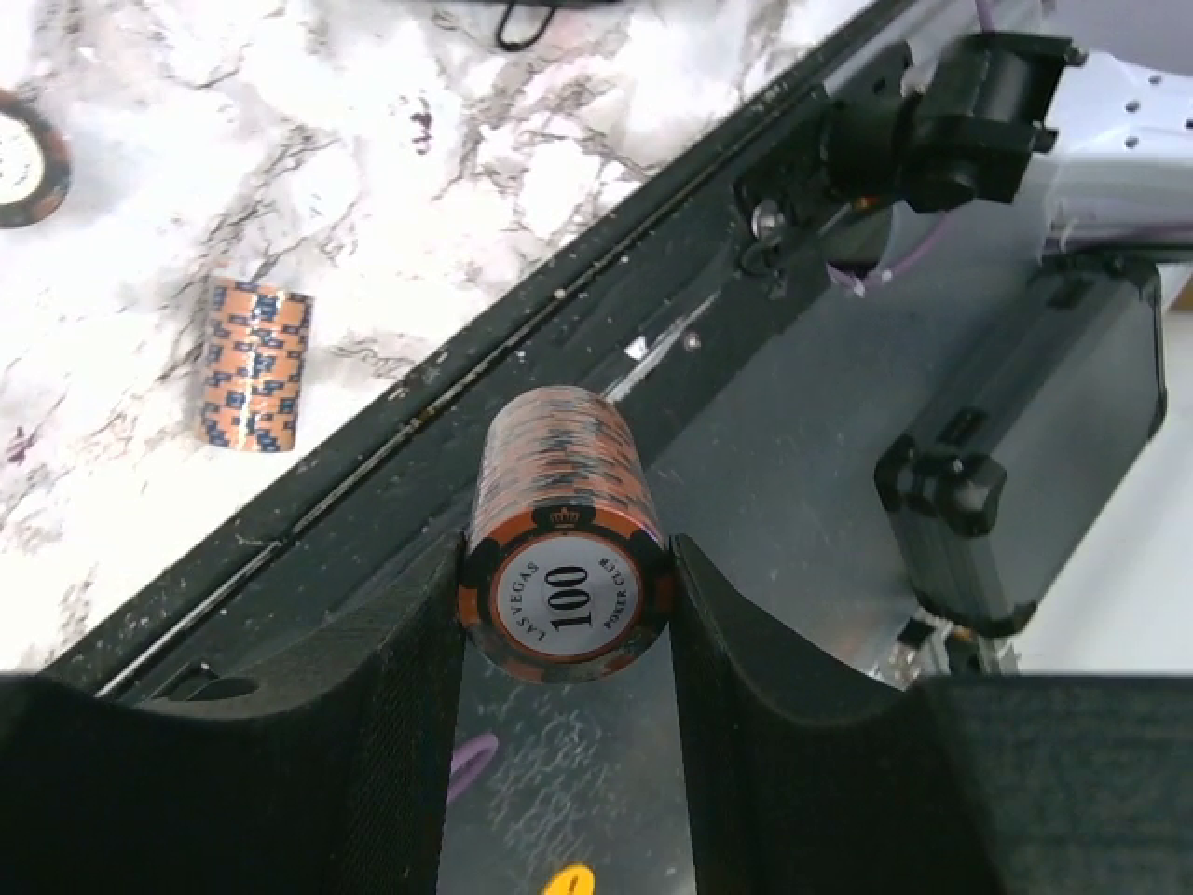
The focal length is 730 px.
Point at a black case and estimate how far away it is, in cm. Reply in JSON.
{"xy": [1000, 476], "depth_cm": 56.9}
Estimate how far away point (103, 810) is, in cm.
3.2
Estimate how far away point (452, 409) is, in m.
0.39
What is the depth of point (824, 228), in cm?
53.0
